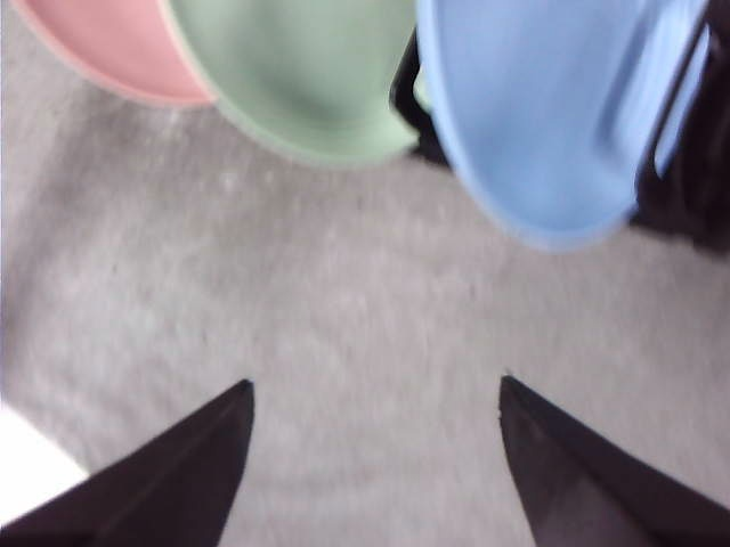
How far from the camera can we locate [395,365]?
332 mm

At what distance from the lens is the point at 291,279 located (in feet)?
1.212

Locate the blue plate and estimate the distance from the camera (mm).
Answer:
(542,114), 251 mm

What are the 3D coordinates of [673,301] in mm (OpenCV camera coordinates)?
(164, 16, 283)

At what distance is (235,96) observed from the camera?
10.69 inches

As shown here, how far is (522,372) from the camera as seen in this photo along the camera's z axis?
30.4 centimetres

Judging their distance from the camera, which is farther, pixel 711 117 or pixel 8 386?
pixel 8 386

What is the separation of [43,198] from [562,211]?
46.2 centimetres

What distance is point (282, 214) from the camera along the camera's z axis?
382mm

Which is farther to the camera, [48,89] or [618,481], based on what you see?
[48,89]

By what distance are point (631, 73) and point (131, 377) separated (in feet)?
1.323

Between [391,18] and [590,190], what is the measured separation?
17.0cm

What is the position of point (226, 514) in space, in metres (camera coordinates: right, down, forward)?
(-0.030, 0.050, 0.106)

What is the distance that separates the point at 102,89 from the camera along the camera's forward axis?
479mm

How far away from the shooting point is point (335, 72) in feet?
1.041

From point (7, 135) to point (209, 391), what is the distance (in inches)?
14.34

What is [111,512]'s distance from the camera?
0.234 ft
